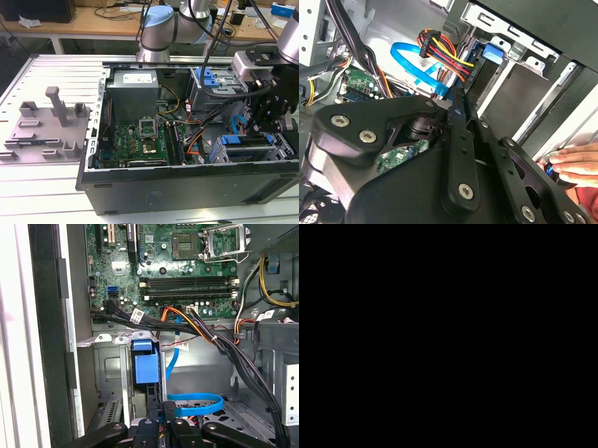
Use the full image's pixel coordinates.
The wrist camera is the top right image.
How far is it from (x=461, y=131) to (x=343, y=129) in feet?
0.175

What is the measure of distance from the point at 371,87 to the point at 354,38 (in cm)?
13.9

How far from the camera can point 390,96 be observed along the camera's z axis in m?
0.264

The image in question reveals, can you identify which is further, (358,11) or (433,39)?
(358,11)

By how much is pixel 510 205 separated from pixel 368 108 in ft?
0.226

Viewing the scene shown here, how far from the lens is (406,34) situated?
0.295m

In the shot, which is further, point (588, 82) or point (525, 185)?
point (588, 82)

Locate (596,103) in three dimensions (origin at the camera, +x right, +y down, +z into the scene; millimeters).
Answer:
(280, -14, 344)

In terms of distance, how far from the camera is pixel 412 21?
287 mm

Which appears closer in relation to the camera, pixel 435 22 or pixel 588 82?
pixel 588 82

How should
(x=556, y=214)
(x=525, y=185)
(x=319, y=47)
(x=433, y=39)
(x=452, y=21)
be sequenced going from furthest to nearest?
(x=319, y=47) → (x=433, y=39) → (x=452, y=21) → (x=525, y=185) → (x=556, y=214)

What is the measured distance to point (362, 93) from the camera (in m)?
0.318

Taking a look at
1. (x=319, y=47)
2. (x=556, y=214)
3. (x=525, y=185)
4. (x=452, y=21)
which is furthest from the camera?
(x=319, y=47)

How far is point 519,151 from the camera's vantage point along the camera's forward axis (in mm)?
114

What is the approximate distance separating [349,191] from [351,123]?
0.96 inches

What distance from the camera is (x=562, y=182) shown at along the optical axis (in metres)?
0.358

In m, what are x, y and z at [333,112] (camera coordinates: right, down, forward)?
(-0.043, 0.001, 0.070)

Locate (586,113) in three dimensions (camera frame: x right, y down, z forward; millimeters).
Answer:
(267, 5, 353)

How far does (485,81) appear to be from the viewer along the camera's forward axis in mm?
169

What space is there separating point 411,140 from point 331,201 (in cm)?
33.7

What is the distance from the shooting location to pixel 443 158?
80 mm

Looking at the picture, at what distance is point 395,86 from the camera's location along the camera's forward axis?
0.882 ft

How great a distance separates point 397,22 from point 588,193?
28.62 inches
